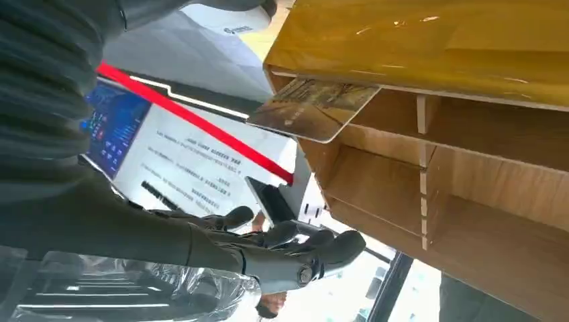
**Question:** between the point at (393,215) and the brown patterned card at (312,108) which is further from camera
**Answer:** The point at (393,215).

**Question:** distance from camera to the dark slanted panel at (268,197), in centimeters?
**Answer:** 127.4 centimeters.

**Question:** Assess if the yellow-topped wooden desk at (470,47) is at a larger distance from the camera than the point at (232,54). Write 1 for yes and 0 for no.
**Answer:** 0

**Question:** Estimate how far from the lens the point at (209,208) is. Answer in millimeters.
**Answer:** 3486 millimeters.

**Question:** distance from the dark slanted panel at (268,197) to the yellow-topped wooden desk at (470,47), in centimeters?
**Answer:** 118.3 centimeters.

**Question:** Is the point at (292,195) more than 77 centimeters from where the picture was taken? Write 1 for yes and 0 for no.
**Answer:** 1

